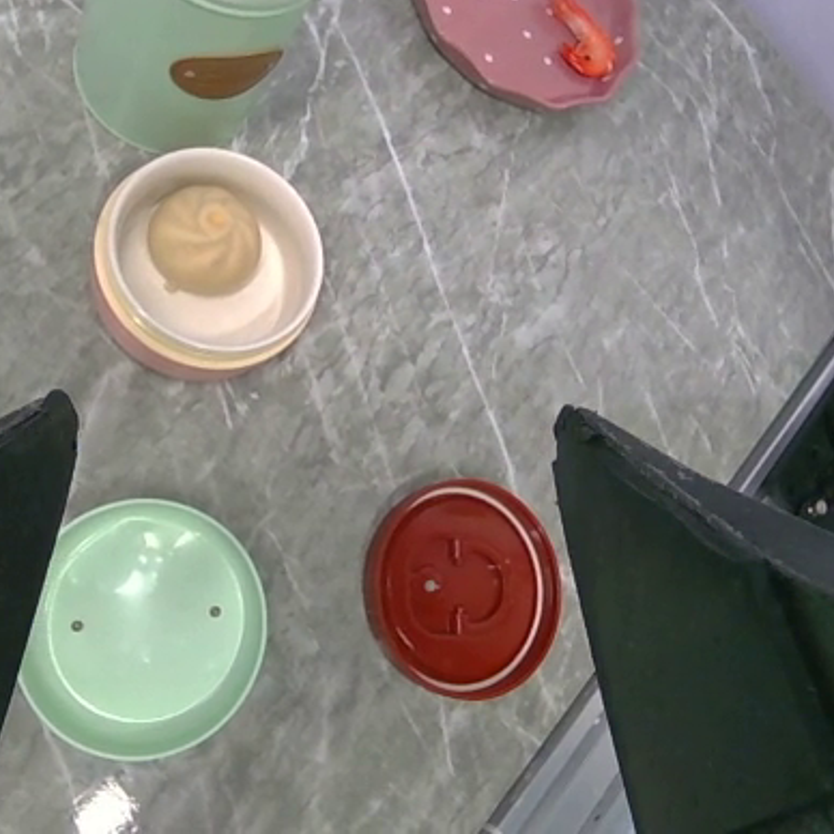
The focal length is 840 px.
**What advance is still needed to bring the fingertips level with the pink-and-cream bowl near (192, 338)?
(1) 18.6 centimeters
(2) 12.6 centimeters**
1

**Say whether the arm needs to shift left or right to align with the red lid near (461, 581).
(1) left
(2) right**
2

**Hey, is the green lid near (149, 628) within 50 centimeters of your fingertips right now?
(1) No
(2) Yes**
2

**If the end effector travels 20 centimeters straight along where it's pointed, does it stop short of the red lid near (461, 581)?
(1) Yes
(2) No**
2

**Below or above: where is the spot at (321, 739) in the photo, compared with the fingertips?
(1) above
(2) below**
2

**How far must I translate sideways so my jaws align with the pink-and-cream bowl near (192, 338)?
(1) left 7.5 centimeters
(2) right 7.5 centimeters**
1

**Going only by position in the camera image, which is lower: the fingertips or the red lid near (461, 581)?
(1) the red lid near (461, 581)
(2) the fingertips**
1

